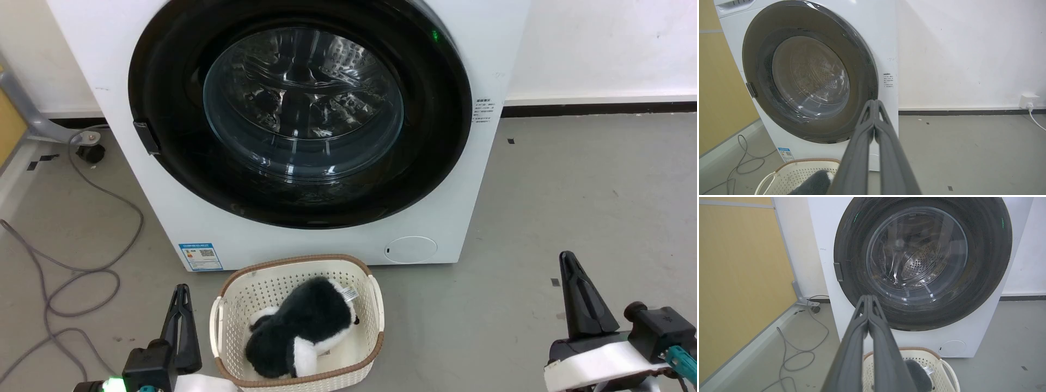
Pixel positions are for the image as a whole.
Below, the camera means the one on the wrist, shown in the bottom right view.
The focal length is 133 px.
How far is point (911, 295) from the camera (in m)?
0.507
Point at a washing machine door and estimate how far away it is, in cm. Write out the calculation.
Position in the image: (986, 265)
Edge pixels: (833, 264), (1008, 264)
Span in the image = 1008 - 833 = 175 px
True span ≈ 49.0 cm
Distance = focal length × true span / span in the image = 133 × 49.0 / 175 = 37.2 cm
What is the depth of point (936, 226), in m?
0.381
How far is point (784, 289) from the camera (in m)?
0.985
